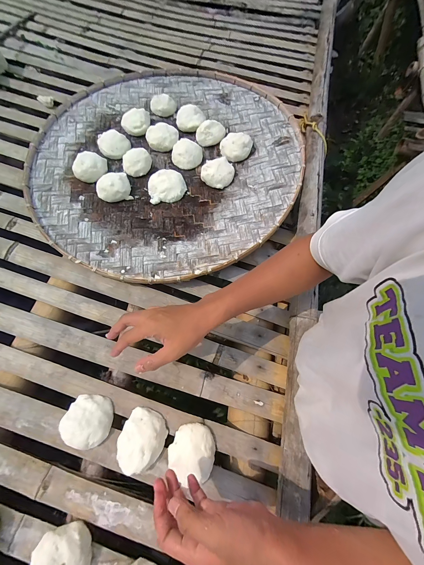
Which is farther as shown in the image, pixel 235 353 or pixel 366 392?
pixel 235 353

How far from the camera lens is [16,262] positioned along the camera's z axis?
53.8 centimetres

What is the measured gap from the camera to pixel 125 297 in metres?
0.521

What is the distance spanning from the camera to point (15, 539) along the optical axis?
373 mm

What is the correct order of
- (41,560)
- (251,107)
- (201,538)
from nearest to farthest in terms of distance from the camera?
1. (201,538)
2. (41,560)
3. (251,107)

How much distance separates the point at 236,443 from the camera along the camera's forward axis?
1.429ft

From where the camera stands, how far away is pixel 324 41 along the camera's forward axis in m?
0.711

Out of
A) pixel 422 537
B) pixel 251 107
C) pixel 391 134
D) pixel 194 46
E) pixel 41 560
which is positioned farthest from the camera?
pixel 391 134

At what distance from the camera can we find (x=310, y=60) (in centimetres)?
84.6

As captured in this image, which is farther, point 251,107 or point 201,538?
point 251,107

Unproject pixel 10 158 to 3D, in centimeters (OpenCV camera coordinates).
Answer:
(-54.9, -33.8, 64.0)

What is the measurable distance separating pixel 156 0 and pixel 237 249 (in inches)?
49.80

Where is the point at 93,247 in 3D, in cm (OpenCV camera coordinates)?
(-27.4, -8.1, 54.4)

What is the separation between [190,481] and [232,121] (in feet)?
2.799

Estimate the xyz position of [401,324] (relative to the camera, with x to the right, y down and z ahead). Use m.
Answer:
(0.142, 0.032, 0.177)

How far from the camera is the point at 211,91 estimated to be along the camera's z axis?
73.8 cm

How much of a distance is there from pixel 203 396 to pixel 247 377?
97 mm

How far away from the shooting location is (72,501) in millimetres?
391

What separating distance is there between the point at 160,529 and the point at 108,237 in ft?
1.696

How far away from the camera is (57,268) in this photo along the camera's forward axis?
536 millimetres

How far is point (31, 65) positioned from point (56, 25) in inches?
10.88

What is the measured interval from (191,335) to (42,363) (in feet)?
1.133

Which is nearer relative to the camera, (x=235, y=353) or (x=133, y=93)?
(x=235, y=353)
